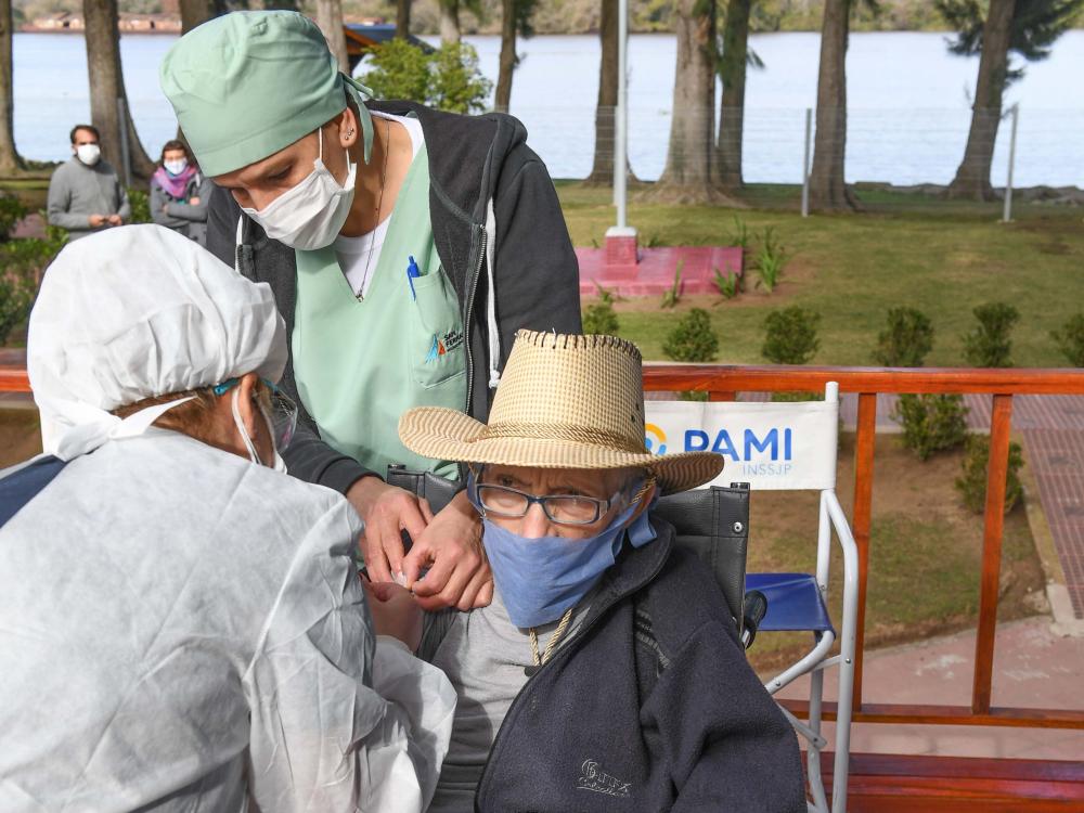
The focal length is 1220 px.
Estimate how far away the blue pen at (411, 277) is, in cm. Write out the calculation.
Edge pixels: (409, 255), (417, 301)
Real size parallel to the image plane: about 8.9 cm
Size in pixels = sqrt((417 - 409)^2 + (301 - 255)^2) = 47 px
Depth = focal length * real size / size in pixels = 1220 * 8.9 / 47 = 231.0 cm
